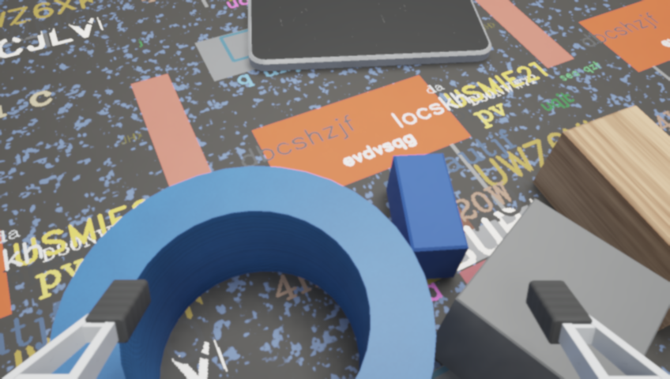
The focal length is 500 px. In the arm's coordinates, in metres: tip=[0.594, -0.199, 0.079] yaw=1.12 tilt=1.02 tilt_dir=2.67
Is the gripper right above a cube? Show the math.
Cube: at (503, 319)
Where the gripper would land if it went straight down: (330, 376)
Error right in the image ≈ 0.051 m
Error up in the image ≈ 0.004 m
Image right, in the arm's axes = (cos(yaw), sin(yaw)) = (cos(1.12), sin(1.12)) = (0.436, 0.900)
Image up, in the arm's axes = (-sin(yaw), cos(yaw)) = (-0.900, 0.436)
Move = error right × image right + error up × image up = 0.051 × (0.436, 0.900) + 0.004 × (-0.900, 0.436) = (0.019, 0.048) m
Target = tip + move = (0.594, -0.199) + (0.019, 0.048) = (0.613, -0.151) m
Distance to move = √(0.019² + 0.048²) = 0.052 m
Lined up (within 0.02 m)? 0.052 ≥ 0.02, so no
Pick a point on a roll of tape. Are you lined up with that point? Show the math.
Roll of tape: at (257, 237)
Where the gripper would land if it went straight down: (330, 376)
Error right in the image ≈ -0.029 m
Error up in the image ≈ 0.043 m
Image right, in the arm's axes = (cos(yaw), sin(yaw)) = (cos(1.12), sin(1.12)) = (0.436, 0.900)
Image up, in the arm's axes = (-sin(yaw), cos(yaw)) = (-0.900, 0.436)
Move = error right × image right + error up × image up = -0.029 × (0.436, 0.900) + 0.043 × (-0.900, 0.436) = (-0.051, -0.007) m
Target = tip + move = (0.594, -0.199) + (-0.051, -0.007) = (0.543, -0.206) m
Distance to move = √((-0.051)² + (-0.007)²) = 0.051 m
Lined up (within 0.02 m)? 0.051 ≥ 0.02, so no
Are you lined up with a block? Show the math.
Block: at (427, 212)
Where the gripper would land if it went straight down: (330, 376)
Error right in the image ≈ 0.038 m
Error up in the image ≈ 0.057 m
Image right, in the arm's axes = (cos(yaw), sin(yaw)) = (cos(1.12), sin(1.12)) = (0.436, 0.900)
Image up, in the arm's axes = (-sin(yaw), cos(yaw)) = (-0.900, 0.436)
Move = error right × image right + error up × image up = 0.038 × (0.436, 0.900) + 0.057 × (-0.900, 0.436) = (-0.035, 0.059) m
Target = tip + move = (0.594, -0.199) + (-0.035, 0.059) = (0.559, -0.140) m
Distance to move = √((-0.035)² + 0.059²) = 0.069 m
Lined up (within 0.02 m)? 0.069 ≥ 0.02, so no
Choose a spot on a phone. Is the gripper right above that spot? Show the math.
Phone: at (363, 33)
Where the gripper would land if it went straight down: (330, 376)
Error right in the image ≈ 0.018 m
Error up in the image ≈ 0.195 m
Image right, in the arm's axes = (cos(yaw), sin(yaw)) = (cos(1.12), sin(1.12)) = (0.436, 0.900)
Image up, in the arm's axes = (-sin(yaw), cos(yaw)) = (-0.900, 0.436)
Move = error right × image right + error up × image up = 0.018 × (0.436, 0.900) + 0.195 × (-0.900, 0.436) = (-0.168, 0.101) m
Target = tip + move = (0.594, -0.199) + (-0.168, 0.101) = (0.426, -0.098) m
Distance to move = √((-0.168)² + 0.101²) = 0.196 m
Lined up (within 0.02 m)? 0.196 ≥ 0.02, so no
